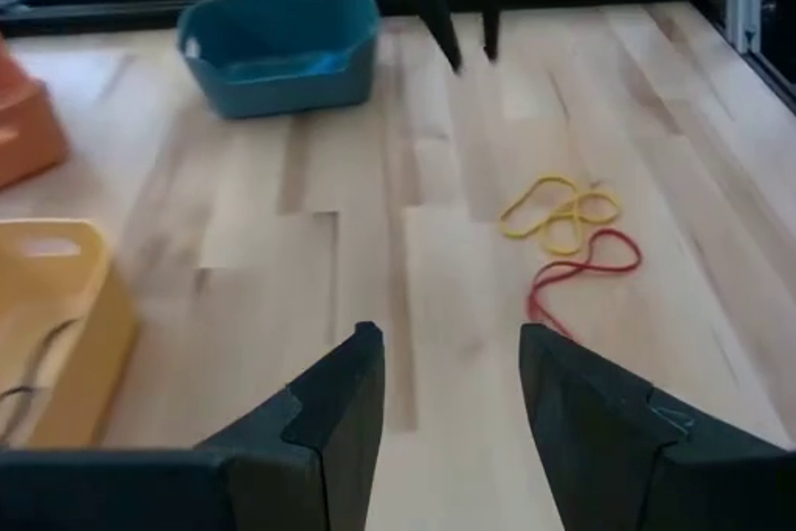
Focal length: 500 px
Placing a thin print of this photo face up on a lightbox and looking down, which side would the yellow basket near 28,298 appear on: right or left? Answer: left
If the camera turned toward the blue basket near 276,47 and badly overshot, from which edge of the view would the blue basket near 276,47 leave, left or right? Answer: right
